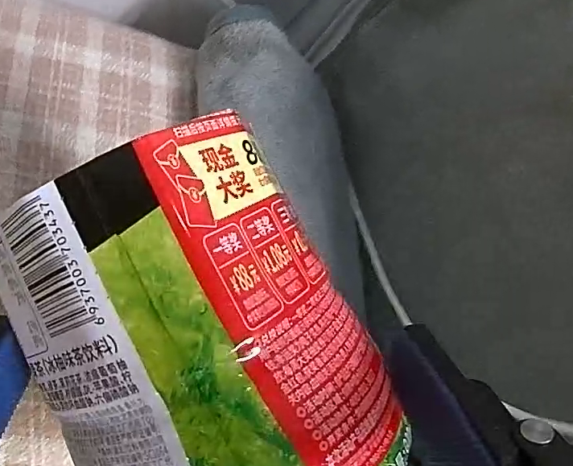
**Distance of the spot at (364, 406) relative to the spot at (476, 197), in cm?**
roughly 11.8 centimetres

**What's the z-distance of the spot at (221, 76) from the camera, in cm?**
roughly 23.1 centimetres

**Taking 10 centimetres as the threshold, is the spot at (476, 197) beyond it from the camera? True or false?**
true

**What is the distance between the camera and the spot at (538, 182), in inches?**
roughly 6.5 inches

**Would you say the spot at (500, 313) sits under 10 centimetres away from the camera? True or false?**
false

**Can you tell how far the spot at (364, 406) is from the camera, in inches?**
roughly 3.8 inches

